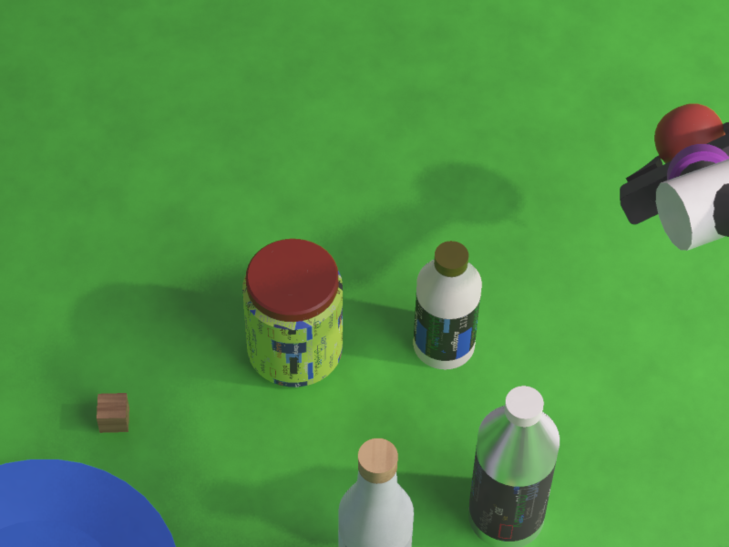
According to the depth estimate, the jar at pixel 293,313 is 1.6 m from the camera.
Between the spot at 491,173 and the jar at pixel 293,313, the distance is 0.3 m.
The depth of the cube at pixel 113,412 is 1.6 m.
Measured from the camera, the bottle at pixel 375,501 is 1.4 m away.
